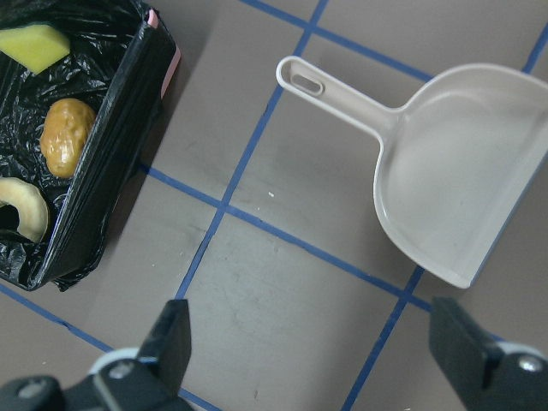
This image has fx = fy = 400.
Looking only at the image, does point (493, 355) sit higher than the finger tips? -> no
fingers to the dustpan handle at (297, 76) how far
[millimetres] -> 331 mm
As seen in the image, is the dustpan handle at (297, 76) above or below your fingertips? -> above
